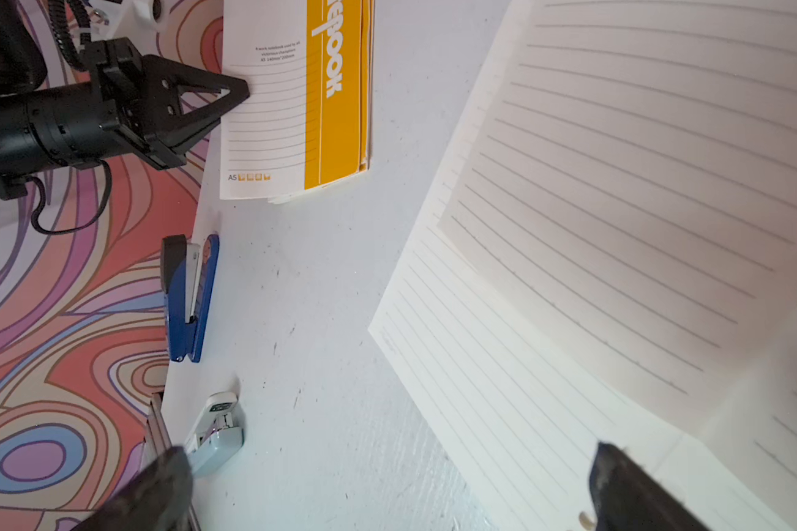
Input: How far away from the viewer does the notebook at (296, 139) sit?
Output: 35.9 centimeters
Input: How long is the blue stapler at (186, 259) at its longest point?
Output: 13.7 centimeters
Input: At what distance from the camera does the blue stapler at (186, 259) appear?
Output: 50.2 centimeters
